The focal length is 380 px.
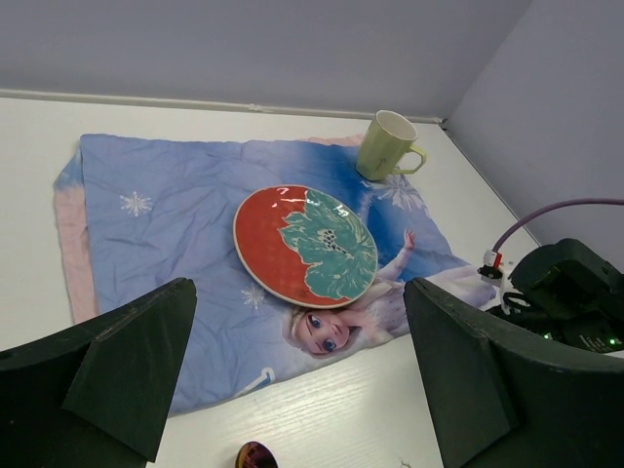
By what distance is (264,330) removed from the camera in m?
0.450

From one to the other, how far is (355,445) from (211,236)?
0.305 m

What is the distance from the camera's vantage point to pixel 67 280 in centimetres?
41.0

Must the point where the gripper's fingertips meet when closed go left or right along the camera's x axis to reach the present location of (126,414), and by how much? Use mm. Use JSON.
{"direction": "left", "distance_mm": 42}

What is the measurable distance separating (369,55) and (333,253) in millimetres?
448

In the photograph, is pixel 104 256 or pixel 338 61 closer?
pixel 104 256

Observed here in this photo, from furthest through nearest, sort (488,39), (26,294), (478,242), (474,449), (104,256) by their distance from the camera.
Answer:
1. (488,39)
2. (478,242)
3. (104,256)
4. (26,294)
5. (474,449)

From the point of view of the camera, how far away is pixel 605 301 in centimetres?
34.6

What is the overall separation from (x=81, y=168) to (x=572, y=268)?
0.584 meters

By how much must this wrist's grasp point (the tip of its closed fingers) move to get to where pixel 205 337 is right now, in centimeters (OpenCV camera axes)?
(-11.5, 9.2, 27.0)

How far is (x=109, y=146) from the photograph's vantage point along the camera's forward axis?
0.540m

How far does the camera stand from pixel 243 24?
62.0 centimetres

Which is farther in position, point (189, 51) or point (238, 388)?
point (189, 51)

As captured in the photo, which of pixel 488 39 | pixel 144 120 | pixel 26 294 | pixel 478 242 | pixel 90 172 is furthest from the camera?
pixel 488 39

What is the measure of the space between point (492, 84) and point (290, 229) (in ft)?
2.215

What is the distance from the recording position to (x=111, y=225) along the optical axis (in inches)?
18.37

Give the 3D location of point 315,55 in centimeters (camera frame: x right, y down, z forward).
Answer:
(0.1, -34.8, 71.6)

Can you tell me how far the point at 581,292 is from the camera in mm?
355

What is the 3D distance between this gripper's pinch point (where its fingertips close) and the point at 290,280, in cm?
35.5

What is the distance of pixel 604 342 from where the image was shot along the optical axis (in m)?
0.357

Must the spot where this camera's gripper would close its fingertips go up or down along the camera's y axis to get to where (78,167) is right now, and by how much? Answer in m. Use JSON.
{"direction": "up", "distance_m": 0.112}

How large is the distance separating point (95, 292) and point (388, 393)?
356 millimetres

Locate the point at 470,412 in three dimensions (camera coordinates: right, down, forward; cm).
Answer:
(3.7, 4.1, 8.9)

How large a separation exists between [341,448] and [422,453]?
0.100 meters

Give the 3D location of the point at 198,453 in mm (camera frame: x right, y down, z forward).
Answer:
(-109, 201, 355)

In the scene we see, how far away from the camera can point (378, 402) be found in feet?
1.474

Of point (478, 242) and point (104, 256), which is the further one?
point (478, 242)
